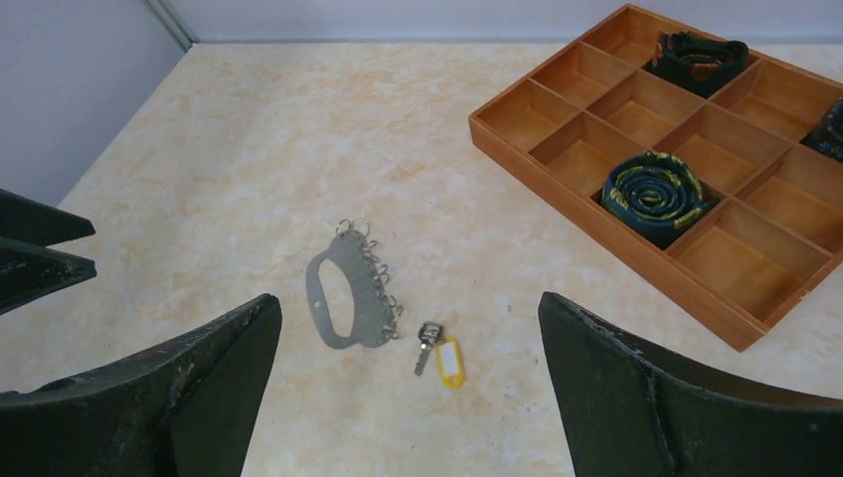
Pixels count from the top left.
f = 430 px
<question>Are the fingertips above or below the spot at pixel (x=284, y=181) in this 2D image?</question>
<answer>below</answer>
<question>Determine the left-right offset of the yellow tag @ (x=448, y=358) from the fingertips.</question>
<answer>3.0 cm right</answer>
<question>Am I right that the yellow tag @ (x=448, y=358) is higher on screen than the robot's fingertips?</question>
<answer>no</answer>
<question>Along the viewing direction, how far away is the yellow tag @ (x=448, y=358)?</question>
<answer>40.6 cm</answer>
